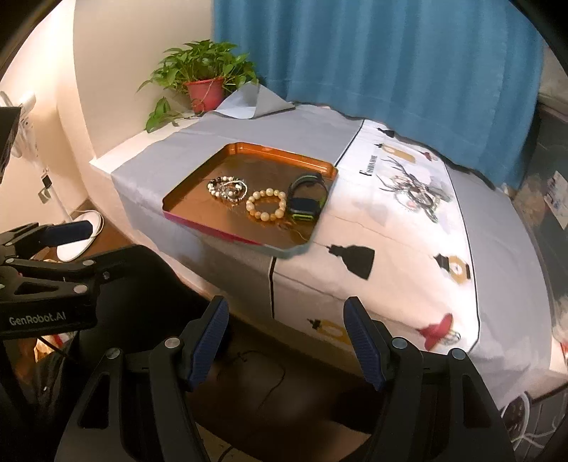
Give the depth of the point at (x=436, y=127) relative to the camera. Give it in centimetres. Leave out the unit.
51.5

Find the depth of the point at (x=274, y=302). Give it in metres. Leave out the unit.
0.358

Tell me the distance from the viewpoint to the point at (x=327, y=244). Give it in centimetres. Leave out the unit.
29.8

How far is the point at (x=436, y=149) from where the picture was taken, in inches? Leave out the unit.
22.2

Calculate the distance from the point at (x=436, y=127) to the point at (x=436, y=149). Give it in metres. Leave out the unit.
0.080

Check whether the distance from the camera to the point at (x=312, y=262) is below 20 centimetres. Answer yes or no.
No

